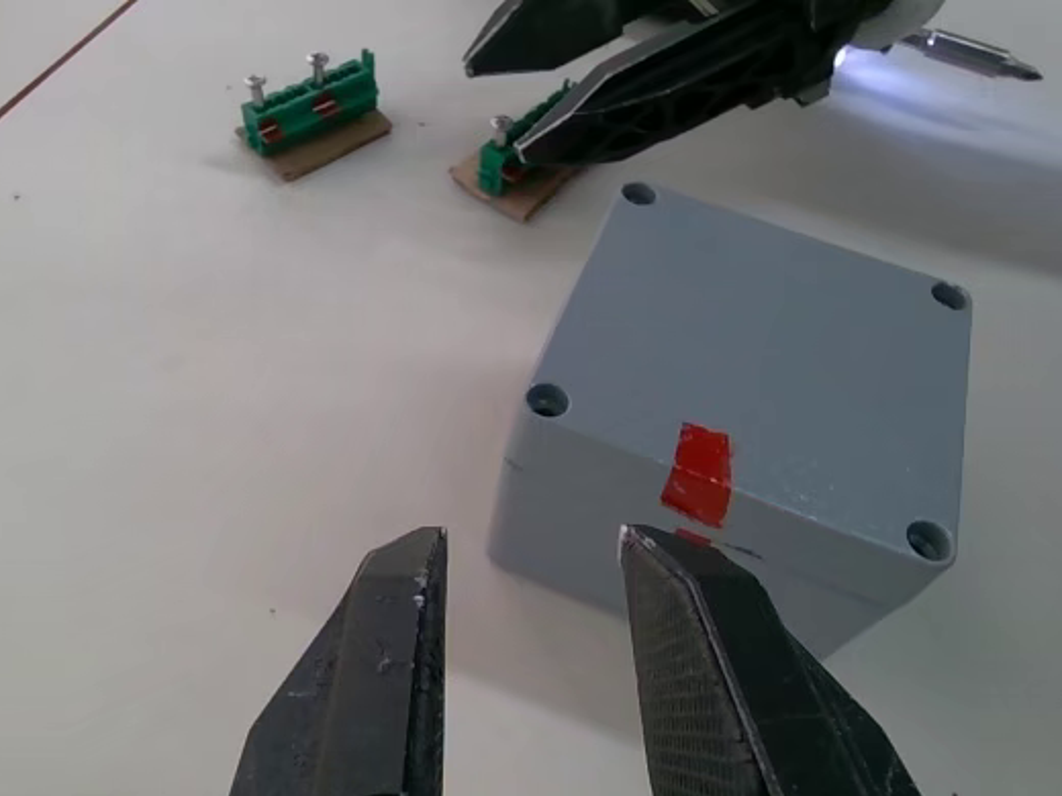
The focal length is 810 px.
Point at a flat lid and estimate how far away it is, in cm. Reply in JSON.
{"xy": [785, 366], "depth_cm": 14.9}
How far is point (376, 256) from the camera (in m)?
0.234
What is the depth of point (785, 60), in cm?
20.5
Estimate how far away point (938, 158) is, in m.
0.281
